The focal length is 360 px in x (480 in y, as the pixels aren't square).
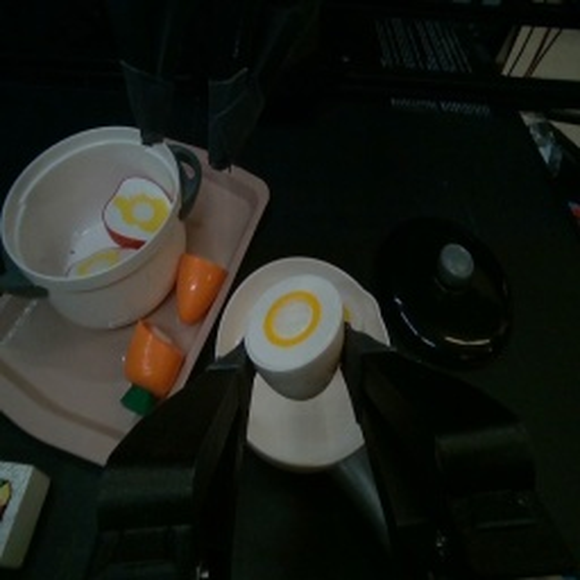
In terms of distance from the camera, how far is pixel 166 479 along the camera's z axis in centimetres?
7.0

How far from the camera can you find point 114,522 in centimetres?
6.8

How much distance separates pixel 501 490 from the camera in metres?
0.072

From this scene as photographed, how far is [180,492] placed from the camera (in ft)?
0.226

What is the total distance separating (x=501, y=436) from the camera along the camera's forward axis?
0.073 m

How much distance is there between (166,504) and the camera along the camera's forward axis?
0.069m
